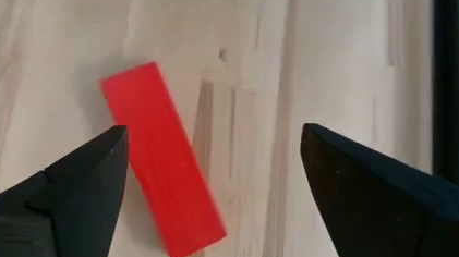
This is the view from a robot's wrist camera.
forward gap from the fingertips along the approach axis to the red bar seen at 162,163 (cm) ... 4.6
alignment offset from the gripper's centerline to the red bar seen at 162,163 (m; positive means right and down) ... -0.021, 0.040
